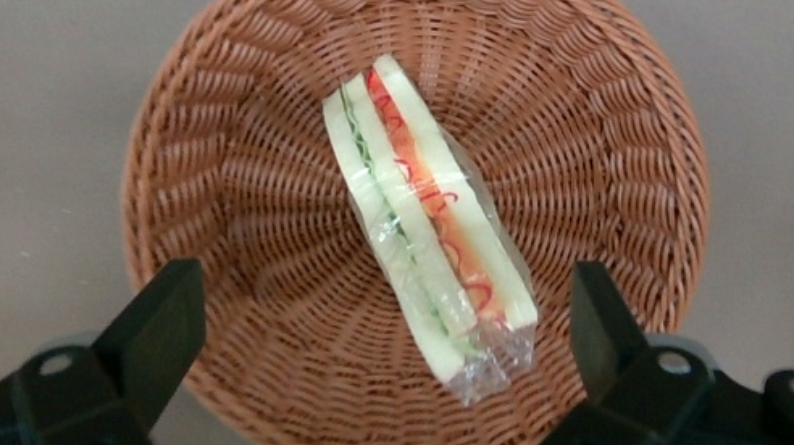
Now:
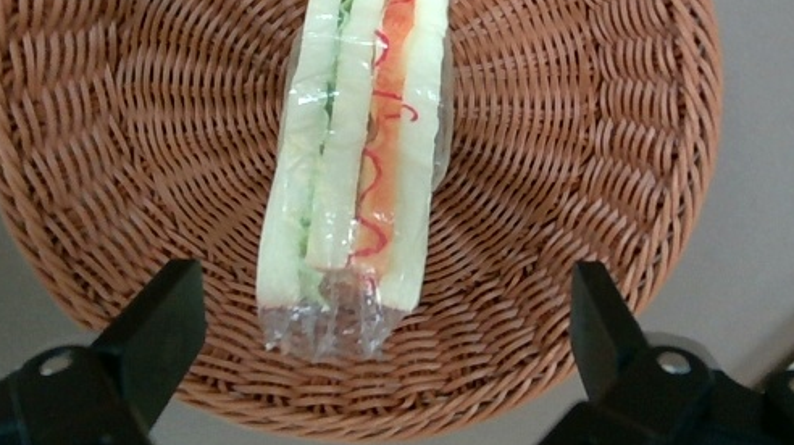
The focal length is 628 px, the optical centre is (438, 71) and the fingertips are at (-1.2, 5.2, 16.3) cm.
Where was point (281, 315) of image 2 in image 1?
[461, 378]
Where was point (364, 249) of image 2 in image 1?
[480, 303]
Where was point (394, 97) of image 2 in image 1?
[434, 194]
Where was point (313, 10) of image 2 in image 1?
[348, 173]
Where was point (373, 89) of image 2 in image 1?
[419, 198]
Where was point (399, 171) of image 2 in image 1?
[469, 239]
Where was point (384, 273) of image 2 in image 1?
[503, 309]
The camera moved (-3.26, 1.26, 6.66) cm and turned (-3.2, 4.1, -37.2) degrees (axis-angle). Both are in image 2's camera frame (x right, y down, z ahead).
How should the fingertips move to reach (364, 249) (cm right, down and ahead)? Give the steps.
In image 1: (480, 303)
Lens distortion: small
Corrected for the turn = (480, 303) rotated by (3.2, -4.1, 37.2) degrees = (302, 232)
Parallax in x = 302 - 364 = -62 px
Pixels from centre = 302 - 438 = -136 px
Depth = (focal length · move right - pixels from centre · move ahead) / parallax = (628 · (-3.26) - (-136) · 6.66) / (-62) = (-2047.28 - (-905.76)) / (-62) = -1141.52 / (-62) = 18.4 cm
Right of the camera = (x - centre x) · depth / focal length = (364 - 438) · 18.4 / 628 = -2.2 cm
Down from the camera = (y - centre y) · depth / focal length = (249 - 71) · 18.4 / 628 = 5.2 cm
From the fingertips = (right, down, depth) - fingertips = (-2.2, 5.2, 18.4) - (-1.2, 5.2, 16.3) = (-1.0, 0.0, 2.1) cm
Between the fingers? no
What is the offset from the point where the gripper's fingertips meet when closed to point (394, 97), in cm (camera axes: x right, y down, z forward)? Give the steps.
In image 1: (434, 194)
Lens distortion: small
Corrected for the turn = (434, 194) rotated by (3.2, -4.1, 37.2) degrees = (330, 120)
Parallax in x = 330 - 394 = -64 px
Pixels from centre = 330 - 438 = -108 px
Depth = (focal length · move right - pixels from centre · move ahead) / parallax = (628 · (-3.26) - (-108) · 6.66) / (-64) = (-2047.28 - (-719.28)) / (-64) = -1328 / (-64) = 20.8 cm
Right of the camera = (x - centre x) · depth / focal length = (394 - 438) · 20.8 / 628 = -1.5 cm
Down from the camera = (y - centre y) · depth / focal length = (97 - 71) · 20.8 / 628 = 0.9 cm
From the fingertips = (right, down, depth) - fingertips = (-1.5, 0.9, 20.8) - (-1.2, 5.2, 16.3) = (-0.3, -4.3, 4.5) cm
Between the fingers? no
